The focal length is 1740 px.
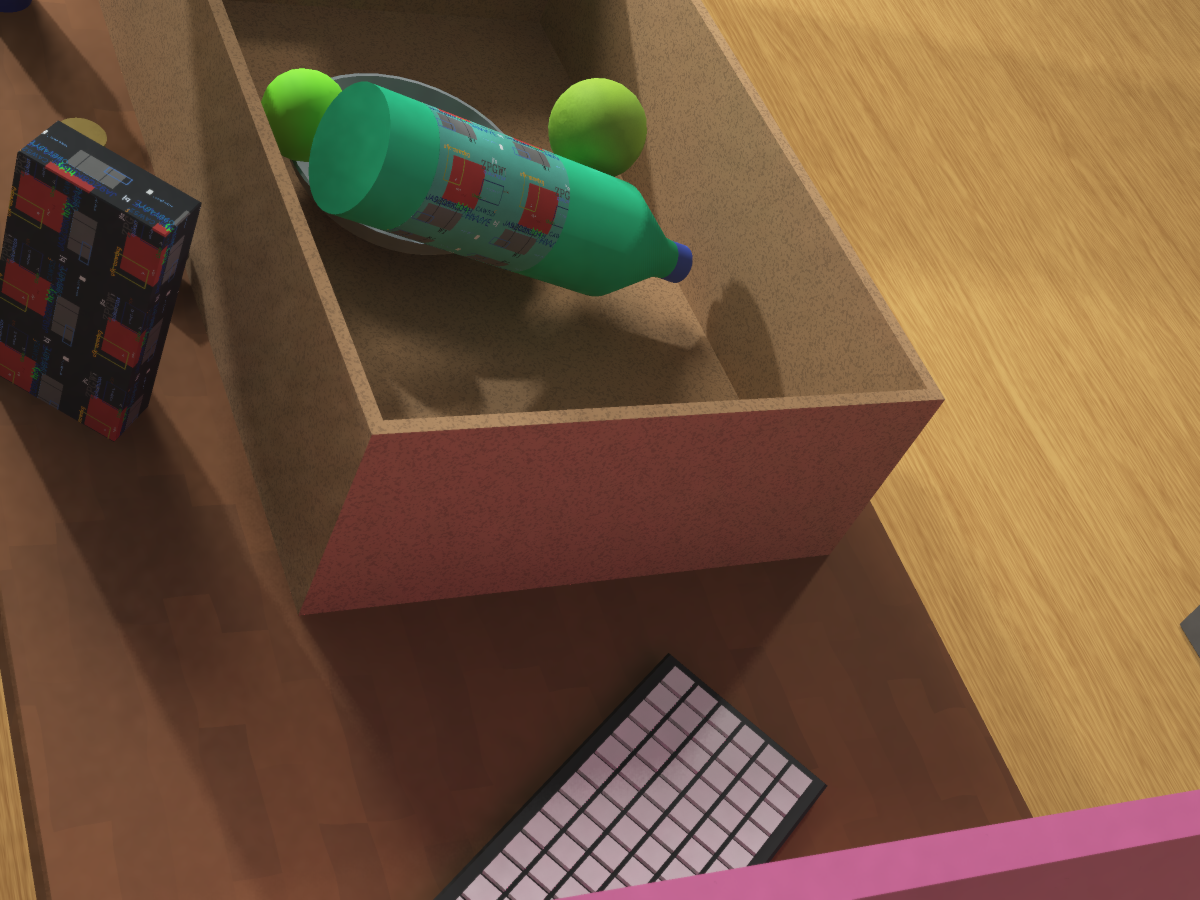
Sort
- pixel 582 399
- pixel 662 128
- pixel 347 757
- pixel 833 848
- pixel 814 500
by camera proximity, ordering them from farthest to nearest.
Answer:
pixel 662 128
pixel 582 399
pixel 814 500
pixel 833 848
pixel 347 757

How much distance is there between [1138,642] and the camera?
7.719 feet

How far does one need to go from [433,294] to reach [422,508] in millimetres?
304

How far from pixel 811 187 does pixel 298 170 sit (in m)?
0.36

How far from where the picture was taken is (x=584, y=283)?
4.094ft

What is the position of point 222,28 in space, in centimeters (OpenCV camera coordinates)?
(-24.1, -26.9, 111.1)

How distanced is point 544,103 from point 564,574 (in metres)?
0.51

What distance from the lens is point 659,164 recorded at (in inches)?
54.89

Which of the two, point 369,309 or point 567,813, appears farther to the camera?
point 369,309

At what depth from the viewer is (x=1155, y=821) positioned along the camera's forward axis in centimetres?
74.1

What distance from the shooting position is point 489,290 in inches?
51.01

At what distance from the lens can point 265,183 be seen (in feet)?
3.45

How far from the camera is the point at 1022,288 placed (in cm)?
280.8

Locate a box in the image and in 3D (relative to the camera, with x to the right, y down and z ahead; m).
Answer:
(89, 277), at (-0.293, -0.099, 1.001)

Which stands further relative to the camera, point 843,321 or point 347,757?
point 843,321

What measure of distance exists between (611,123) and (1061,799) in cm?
121.9

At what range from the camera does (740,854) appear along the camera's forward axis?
1.03 m

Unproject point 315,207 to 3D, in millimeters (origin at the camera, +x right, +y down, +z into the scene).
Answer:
(-210, -179, 1286)
